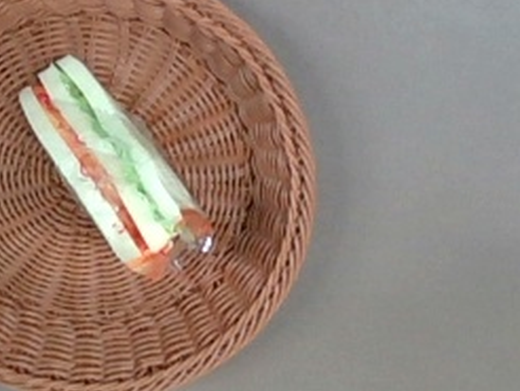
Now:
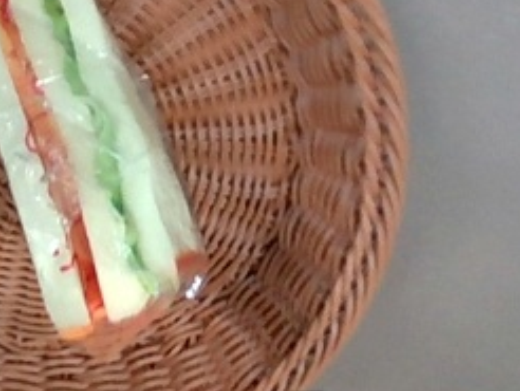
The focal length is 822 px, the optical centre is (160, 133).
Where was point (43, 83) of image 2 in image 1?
[82, 137]
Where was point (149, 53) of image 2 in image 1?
[140, 106]
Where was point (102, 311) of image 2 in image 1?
[148, 250]
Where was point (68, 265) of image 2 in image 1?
[122, 229]
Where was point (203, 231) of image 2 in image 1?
[204, 208]
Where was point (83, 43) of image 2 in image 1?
[98, 108]
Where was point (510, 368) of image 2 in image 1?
[432, 248]
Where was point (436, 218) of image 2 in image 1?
[351, 162]
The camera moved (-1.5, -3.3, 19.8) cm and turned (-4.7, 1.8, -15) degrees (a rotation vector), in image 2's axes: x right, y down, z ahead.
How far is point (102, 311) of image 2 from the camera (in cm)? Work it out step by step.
In image 1: (148, 250)
Lens distortion: small
Corrected for the turn = (148, 250) rotated by (4.7, -1.8, 15) degrees = (102, 172)
Disparity in y = 172 − 311 = -139 px
Pixels from centre = 172 − 133 = 39 px
Depth = (focal length × move down − pixels from centre × move ahead) ÷ disparity = (822 × (-3.3) − 39 × 19.8) ÷ (-139) = (-2712.6 − 772.2) ÷ (-139) = -3484.8 ÷ (-139) = 25.1 cm
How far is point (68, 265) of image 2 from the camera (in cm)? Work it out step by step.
In image 1: (122, 229)
Lens distortion: small
Corrected for the turn = (122, 229) rotated by (4.7, -1.8, 15) degrees = (82, 146)
Disparity in y = 146 − 265 = -119 px
Pixels from centre = 146 − 133 = 13 px
Depth = (focal length × move down − pixels from centre × move ahead) ÷ disparity = (822 × (-3.3) − 13 × 19.8) ÷ (-119) = (-2712.6 − 257.4) ÷ (-119) = -2970 ÷ (-119) = 25.0 cm
